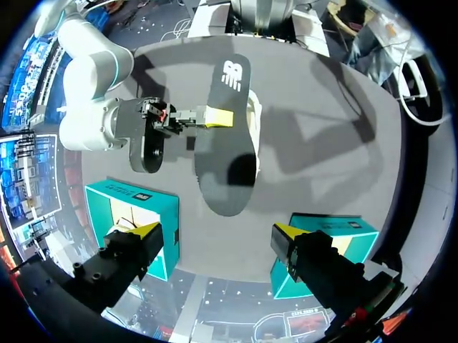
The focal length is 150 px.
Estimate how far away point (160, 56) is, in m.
0.427
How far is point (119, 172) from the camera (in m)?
0.522
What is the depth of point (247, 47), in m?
0.392
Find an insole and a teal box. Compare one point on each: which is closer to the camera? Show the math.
Insole: at (225, 155), depth ≈ 21.1 cm
Teal box: at (148, 209), depth ≈ 37.2 cm
Compare the depths: 21.1 < 37.2
Closer: insole
